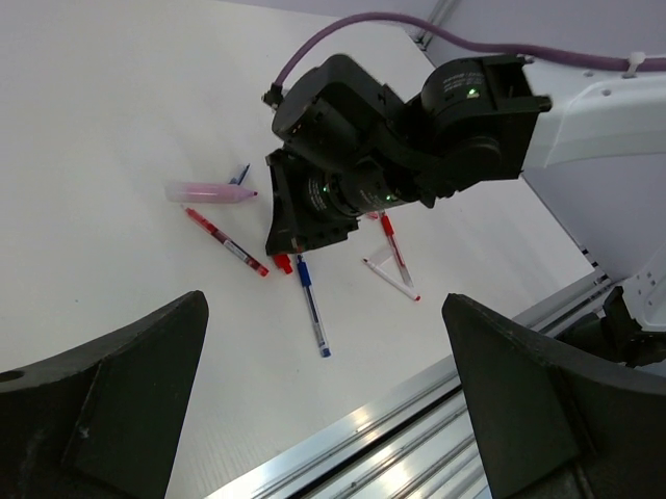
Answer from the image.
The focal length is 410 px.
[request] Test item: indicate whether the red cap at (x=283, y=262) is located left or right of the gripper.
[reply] Confirmed: left.
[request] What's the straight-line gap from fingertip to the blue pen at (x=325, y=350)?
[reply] Roughly 29.5 centimeters.
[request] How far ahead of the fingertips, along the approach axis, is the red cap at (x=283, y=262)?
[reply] 21.0 centimeters along the approach axis.
